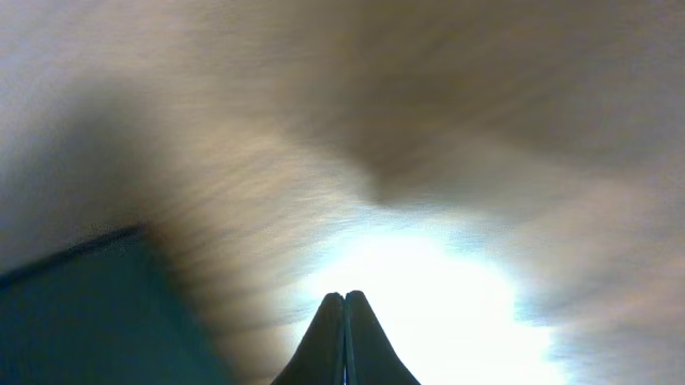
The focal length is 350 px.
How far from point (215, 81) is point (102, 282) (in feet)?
0.328

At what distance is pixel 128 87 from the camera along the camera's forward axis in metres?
0.138

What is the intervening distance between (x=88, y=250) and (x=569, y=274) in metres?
0.200

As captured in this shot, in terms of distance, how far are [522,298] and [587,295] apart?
0.76 inches

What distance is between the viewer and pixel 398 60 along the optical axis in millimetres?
110

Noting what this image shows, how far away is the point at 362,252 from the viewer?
0.425ft

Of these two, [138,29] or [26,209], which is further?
[26,209]

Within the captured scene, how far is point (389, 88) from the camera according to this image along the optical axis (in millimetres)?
113

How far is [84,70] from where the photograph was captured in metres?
0.141

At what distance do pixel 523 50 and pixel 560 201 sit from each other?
0.047m

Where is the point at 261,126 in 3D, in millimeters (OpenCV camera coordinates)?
(-28, -23, 127)

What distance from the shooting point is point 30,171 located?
16.2 cm

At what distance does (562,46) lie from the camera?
0.098 meters

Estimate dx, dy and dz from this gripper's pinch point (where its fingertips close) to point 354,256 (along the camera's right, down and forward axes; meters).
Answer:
(0.006, -0.010, 0.036)

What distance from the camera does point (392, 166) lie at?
0.390 ft

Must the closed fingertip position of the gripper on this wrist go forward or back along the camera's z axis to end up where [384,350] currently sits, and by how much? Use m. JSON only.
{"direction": "back", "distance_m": 0.028}

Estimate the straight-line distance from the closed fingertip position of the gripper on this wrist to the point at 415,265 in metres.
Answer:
0.042

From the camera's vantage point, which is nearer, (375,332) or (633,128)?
(375,332)

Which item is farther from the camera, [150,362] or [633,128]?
[150,362]

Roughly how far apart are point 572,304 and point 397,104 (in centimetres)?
8.8

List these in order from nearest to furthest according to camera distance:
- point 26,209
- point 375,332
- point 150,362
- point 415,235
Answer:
point 375,332 → point 415,235 → point 150,362 → point 26,209

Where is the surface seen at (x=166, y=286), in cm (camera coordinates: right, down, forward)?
(-7.9, 4.4, 15.8)

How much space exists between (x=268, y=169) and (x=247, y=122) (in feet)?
0.062

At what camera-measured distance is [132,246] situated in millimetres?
156

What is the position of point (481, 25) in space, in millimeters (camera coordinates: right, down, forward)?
(42, -49, 102)

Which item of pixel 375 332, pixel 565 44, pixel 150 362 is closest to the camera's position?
pixel 375 332

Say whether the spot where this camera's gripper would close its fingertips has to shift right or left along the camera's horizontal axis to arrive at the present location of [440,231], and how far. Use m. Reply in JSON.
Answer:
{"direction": "right", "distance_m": 0.035}
